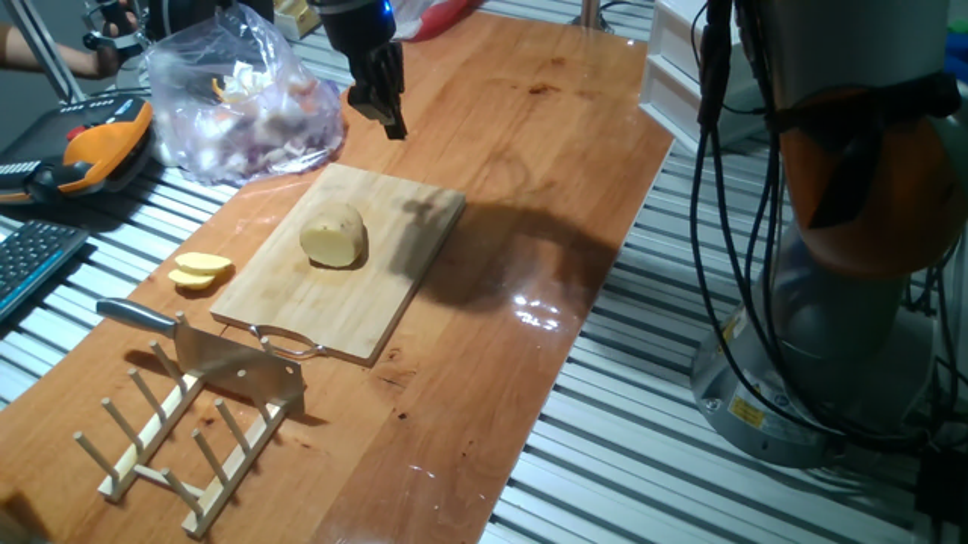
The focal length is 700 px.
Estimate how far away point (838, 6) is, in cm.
45.7
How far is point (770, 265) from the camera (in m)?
0.694
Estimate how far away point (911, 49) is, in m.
0.451
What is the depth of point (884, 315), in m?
0.643
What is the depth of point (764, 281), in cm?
69.4
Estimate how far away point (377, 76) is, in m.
0.768
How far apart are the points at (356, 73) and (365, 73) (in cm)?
1.2
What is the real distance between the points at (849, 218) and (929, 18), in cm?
13.6
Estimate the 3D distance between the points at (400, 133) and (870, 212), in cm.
52.1
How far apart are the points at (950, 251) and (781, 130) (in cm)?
14.4
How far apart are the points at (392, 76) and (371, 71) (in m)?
0.047
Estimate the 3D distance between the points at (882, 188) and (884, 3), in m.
0.120
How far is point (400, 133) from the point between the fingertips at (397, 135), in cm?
1.8
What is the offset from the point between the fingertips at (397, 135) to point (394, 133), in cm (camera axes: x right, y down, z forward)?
-0.1, 0.3, -2.4
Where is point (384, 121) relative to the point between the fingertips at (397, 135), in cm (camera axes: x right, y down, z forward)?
-1.0, -1.0, -3.1
